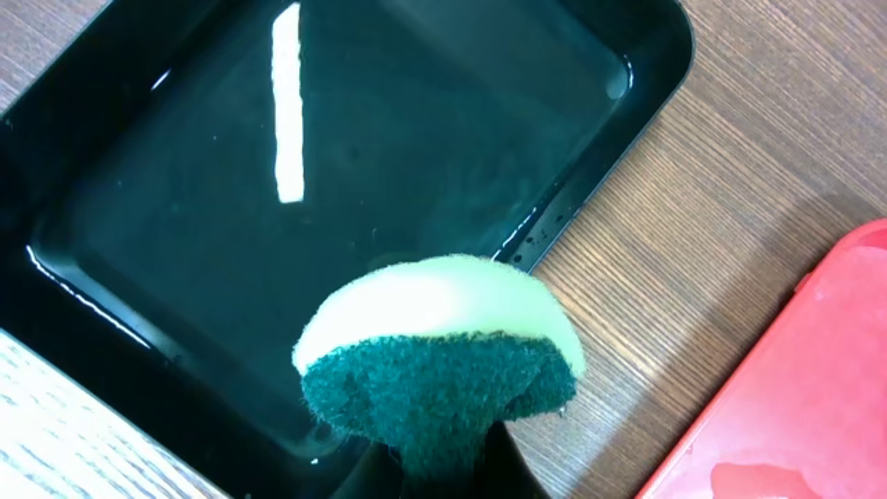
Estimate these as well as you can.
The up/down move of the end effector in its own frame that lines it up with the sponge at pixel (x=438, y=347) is 34mm up.
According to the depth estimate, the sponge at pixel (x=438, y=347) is 61mm from the camera.
